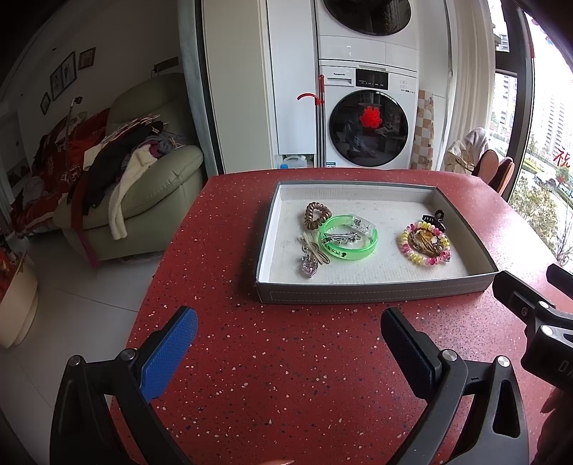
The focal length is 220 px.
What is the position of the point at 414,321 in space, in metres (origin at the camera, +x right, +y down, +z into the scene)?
(0.129, 0.079, 0.191)

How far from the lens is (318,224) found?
290 mm

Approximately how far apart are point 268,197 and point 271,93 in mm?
985

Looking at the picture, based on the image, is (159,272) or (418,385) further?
(159,272)

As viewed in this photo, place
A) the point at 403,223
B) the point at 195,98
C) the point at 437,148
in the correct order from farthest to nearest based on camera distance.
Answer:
the point at 437,148 → the point at 195,98 → the point at 403,223

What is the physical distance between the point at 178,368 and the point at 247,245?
18.3 cm

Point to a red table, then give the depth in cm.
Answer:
[287, 376], 16.7 cm

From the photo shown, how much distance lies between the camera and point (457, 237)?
10.52 inches

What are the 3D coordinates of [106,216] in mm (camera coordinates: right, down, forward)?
(-843, -128, 756)

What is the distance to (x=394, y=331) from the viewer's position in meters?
0.091

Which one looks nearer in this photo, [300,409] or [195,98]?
[300,409]

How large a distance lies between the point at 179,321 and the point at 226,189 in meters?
0.384

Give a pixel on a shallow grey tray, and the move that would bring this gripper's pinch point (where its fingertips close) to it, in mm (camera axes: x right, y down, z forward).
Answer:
(372, 295), offset (83, 15, 72)

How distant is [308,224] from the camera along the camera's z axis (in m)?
0.296

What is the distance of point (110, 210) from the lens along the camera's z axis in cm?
72.8

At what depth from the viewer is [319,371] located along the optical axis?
167mm

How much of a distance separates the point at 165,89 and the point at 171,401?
1.596 metres

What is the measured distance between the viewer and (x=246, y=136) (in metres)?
0.947

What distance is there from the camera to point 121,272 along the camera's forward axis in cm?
101.4
